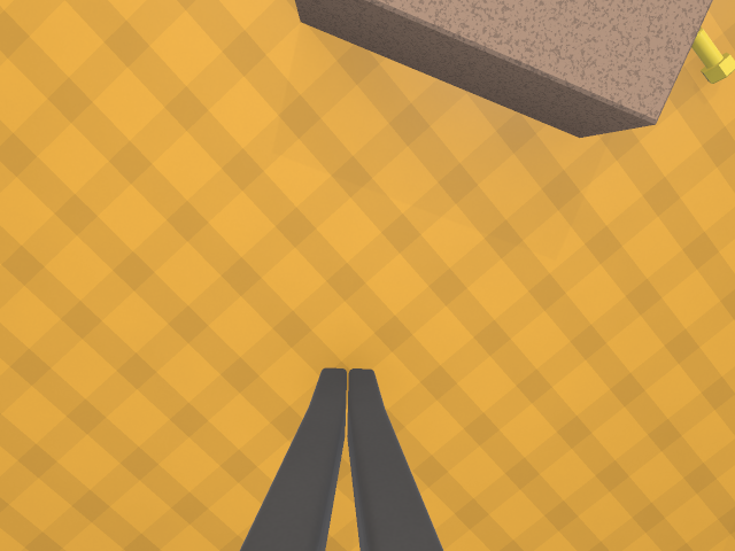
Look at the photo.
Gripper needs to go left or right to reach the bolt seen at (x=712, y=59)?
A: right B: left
A

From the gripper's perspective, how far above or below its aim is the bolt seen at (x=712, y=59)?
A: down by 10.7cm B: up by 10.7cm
B

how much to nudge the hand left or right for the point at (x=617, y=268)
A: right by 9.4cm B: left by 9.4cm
A

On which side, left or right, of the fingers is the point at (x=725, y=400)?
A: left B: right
B

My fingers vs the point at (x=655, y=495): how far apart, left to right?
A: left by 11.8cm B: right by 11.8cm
B

